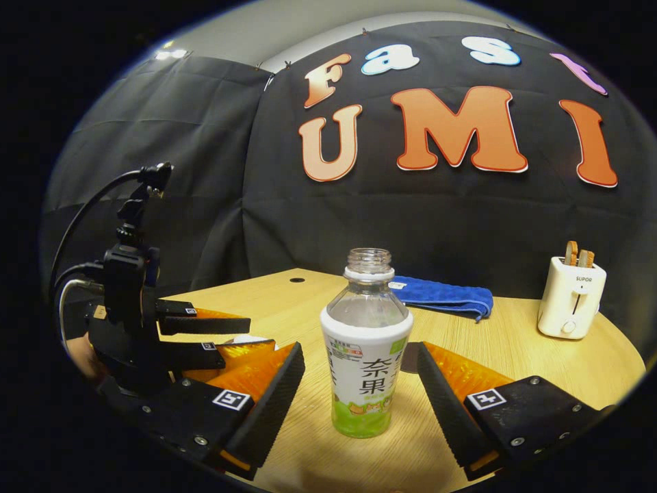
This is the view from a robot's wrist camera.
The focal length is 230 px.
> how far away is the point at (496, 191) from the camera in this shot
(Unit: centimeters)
approximately 39.4 centimeters
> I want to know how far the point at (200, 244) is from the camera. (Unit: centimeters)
approximately 91.5 centimeters
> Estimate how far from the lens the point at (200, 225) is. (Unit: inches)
approximately 35.4 inches
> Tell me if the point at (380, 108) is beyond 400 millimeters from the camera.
yes
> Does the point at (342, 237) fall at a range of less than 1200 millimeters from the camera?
yes
